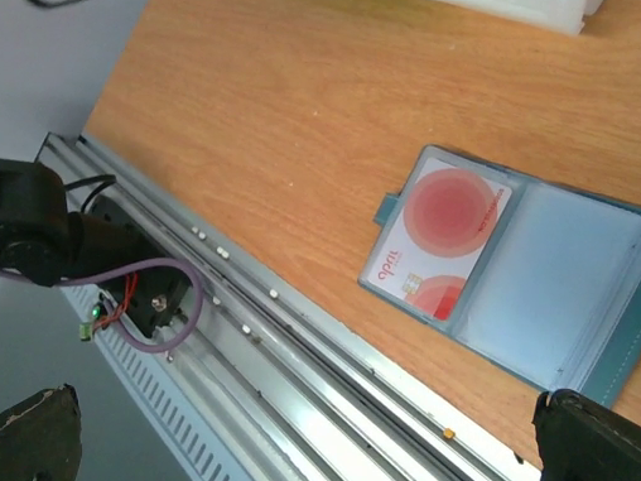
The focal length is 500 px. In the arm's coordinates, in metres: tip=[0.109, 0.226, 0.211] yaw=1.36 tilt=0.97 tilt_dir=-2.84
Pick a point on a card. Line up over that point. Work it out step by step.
Card: at (430, 249)
Where the gripper would land: (542, 418)
Error right in the image ≈ -0.044 m
Error up in the image ≈ 0.095 m
Image right, in the arm's axes = (cos(yaw), sin(yaw)) = (cos(1.36), sin(1.36)) = (0.209, 0.978)
Image up, in the arm's axes = (-sin(yaw), cos(yaw)) = (-0.978, 0.209)
Move = error right × image right + error up × image up = -0.044 × (0.209, 0.978) + 0.095 × (-0.978, 0.209) = (-0.102, -0.023) m
Goal = tip + move = (0.109, 0.226) + (-0.102, -0.023) = (0.007, 0.203) m
Distance to move = √((-0.102)² + (-0.023)²) = 0.105 m
Lined up to begin with (within 0.02 m)? 0.105 ≥ 0.02, so no
